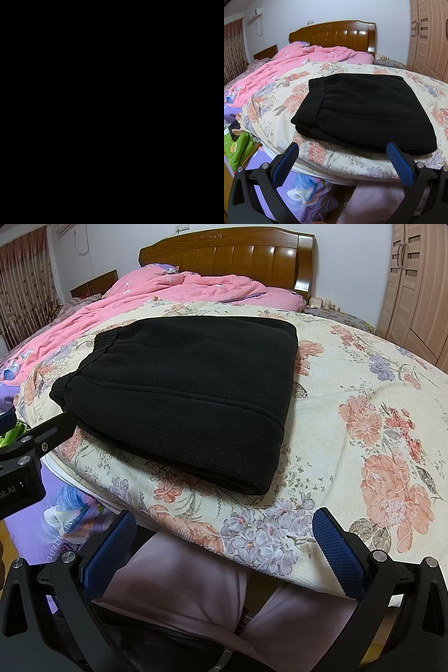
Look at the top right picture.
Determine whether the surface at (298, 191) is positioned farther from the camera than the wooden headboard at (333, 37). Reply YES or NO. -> NO
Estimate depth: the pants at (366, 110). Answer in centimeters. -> 18.6
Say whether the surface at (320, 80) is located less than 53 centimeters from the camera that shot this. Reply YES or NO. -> YES
